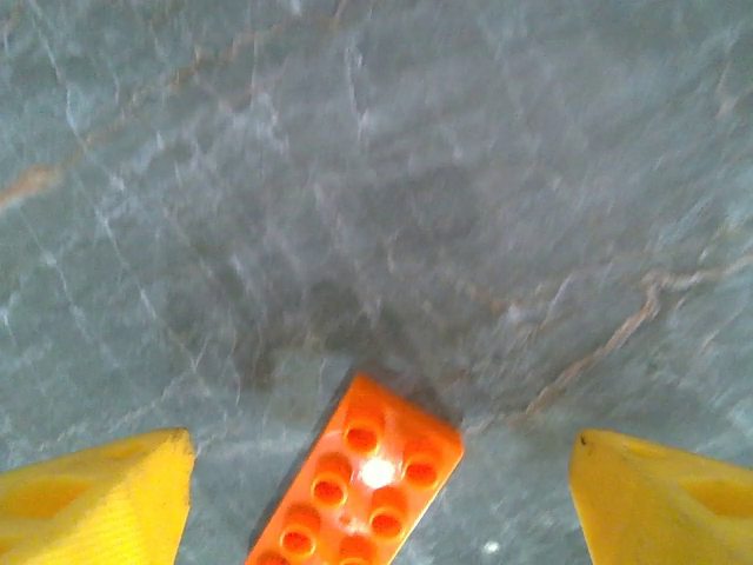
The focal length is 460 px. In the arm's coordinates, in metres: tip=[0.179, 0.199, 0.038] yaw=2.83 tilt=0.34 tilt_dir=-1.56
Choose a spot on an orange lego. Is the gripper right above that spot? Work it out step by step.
Orange lego: pixel (365, 483)
Spot straight below the gripper: (390, 418)
Offset right in the image ≈ -0.006 m
Offset up in the image ≈ -0.016 m
Image right, in the arm's axes = (cos(yaw), sin(yaw)) = (cos(2.83), sin(2.83)) = (-0.952, 0.307)
Image up, in the arm's axes = (-sin(yaw), cos(yaw)) = (-0.307, -0.952)
Move = offset right × image right + offset up × image up = -0.006 × (-0.952, 0.307) + (-0.016) × (-0.307, -0.952) = (0.011, 0.013) m
Target = tip + move = (0.179, 0.199) + (0.011, 0.013) = (0.190, 0.212) m
Length of the move = √(0.011² + 0.013²) = 0.017 m
Lined up (within 0.02 m)? 0.017 < 0.02, so yes
